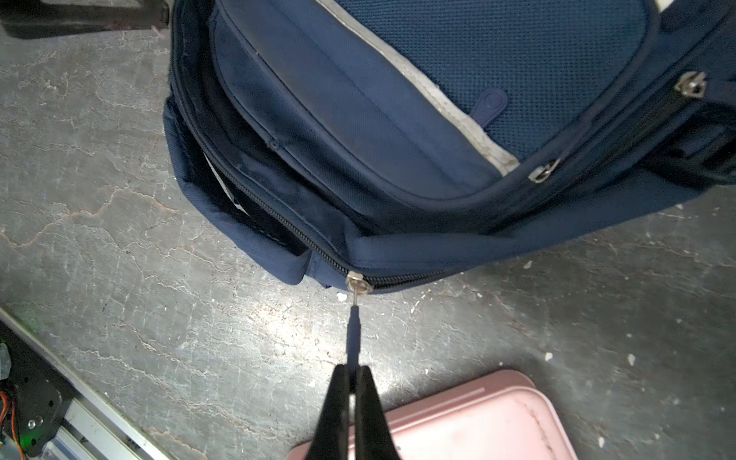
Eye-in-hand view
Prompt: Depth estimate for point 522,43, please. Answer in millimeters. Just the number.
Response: 134

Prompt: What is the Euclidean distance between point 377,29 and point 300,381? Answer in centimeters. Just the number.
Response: 24.6

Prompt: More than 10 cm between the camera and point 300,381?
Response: Yes

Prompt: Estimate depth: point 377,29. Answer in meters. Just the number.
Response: 0.148

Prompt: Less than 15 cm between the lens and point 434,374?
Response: No

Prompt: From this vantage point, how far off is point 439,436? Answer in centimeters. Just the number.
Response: 17.1

